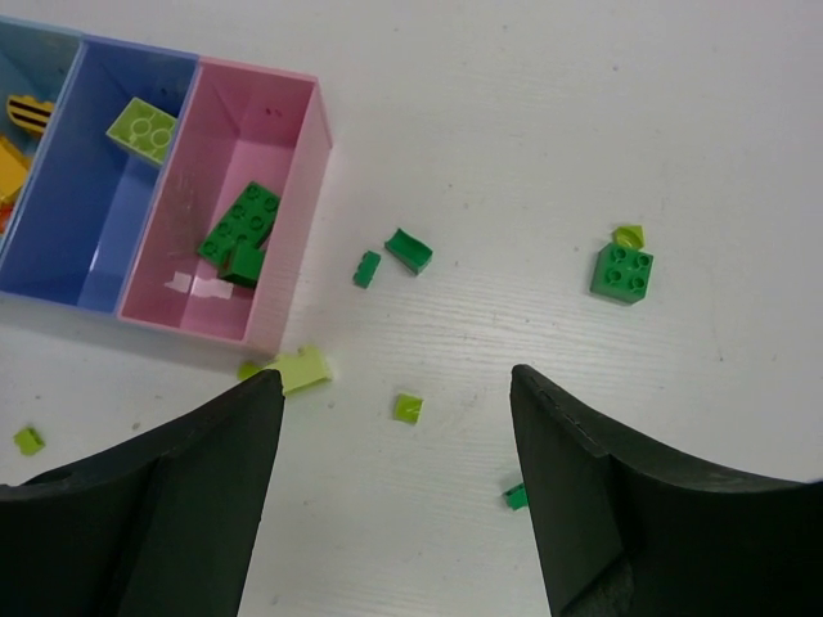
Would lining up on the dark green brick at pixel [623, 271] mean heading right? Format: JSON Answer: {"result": true}
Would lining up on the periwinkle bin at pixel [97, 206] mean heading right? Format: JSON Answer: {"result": false}
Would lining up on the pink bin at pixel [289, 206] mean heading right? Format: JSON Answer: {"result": false}
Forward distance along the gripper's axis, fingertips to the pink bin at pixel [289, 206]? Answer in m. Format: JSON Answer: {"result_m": 0.161}
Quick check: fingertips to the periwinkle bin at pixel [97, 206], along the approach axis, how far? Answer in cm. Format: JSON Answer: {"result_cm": 19.8}
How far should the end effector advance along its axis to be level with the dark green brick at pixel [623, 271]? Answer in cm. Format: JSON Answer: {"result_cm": 15.8}
